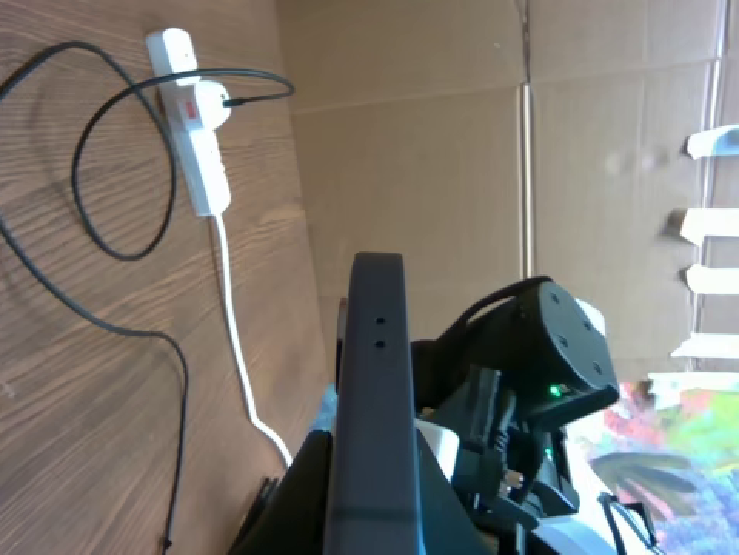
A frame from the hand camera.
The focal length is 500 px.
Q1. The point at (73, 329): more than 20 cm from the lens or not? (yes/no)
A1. yes

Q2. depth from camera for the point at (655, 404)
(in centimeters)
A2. Looks like 106.2 cm.

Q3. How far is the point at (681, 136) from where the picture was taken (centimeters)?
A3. Close to 89.1 cm.

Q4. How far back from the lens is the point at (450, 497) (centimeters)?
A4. 6.7 cm or so.

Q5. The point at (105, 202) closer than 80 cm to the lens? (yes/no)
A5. yes

